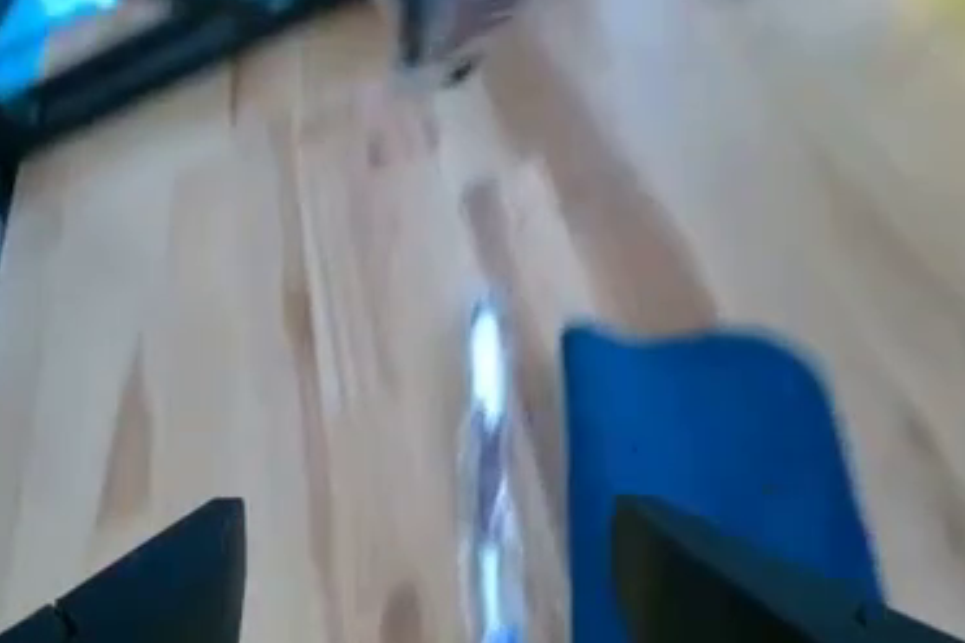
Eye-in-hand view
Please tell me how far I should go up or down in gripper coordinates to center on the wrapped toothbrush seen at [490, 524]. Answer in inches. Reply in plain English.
In the gripper frame, the vertical correction needed to align with the wrapped toothbrush seen at [490, 524] is 4.5 in down.
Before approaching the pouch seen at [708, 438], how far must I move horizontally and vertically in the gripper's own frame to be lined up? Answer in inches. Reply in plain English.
The in-plane displacement from the gripper axis to the pouch seen at [708, 438] amounts to 4.6 in to the right and 2.9 in down.
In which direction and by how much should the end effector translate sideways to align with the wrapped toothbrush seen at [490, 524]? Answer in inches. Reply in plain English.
Compared with the fingertips, the wrapped toothbrush seen at [490, 524] sits off to the side by 1.6 in to the right.
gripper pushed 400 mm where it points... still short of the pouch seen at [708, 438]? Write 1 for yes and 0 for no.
0
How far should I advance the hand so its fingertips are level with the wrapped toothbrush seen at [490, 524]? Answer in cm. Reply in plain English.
Depth-wise, along the approach, the wrapped toothbrush seen at [490, 524] lies in front of the fingers by 19.6 cm.
